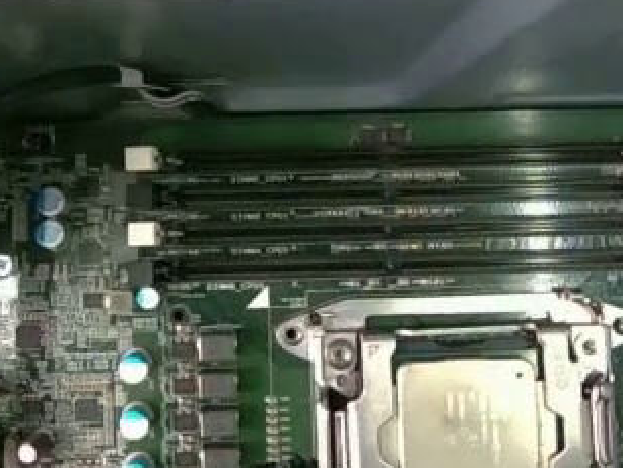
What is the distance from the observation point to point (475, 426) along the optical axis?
230 mm

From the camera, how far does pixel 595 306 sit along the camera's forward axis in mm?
237

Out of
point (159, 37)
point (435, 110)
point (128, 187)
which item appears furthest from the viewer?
point (435, 110)

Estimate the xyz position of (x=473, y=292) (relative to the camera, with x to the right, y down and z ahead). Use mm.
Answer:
(45, 16, 237)

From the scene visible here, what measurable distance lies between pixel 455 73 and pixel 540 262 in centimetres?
7.3

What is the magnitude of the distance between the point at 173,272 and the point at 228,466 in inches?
2.16

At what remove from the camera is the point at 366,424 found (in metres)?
0.227

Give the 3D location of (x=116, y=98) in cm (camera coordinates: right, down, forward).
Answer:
(-5.2, -3.6, 20.9)

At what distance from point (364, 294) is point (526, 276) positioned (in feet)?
0.152

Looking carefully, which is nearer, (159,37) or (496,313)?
(159,37)

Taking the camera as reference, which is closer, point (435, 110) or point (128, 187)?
point (128, 187)

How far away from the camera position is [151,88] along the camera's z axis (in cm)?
19.7

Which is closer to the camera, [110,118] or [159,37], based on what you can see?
[159,37]

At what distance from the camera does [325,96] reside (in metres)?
0.216

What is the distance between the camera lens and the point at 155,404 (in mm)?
227

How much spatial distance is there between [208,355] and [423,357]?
59 mm

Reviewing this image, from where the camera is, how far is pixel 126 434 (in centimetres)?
21.9

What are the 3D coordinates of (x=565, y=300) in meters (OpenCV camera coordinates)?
(0.071, 0.018, 0.239)

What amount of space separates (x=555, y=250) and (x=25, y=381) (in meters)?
0.155

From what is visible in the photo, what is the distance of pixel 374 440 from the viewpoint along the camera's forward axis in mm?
227

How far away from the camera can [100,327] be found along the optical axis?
226 mm

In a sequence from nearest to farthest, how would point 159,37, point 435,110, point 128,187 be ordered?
1. point 159,37
2. point 128,187
3. point 435,110

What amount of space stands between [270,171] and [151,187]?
3.7 cm
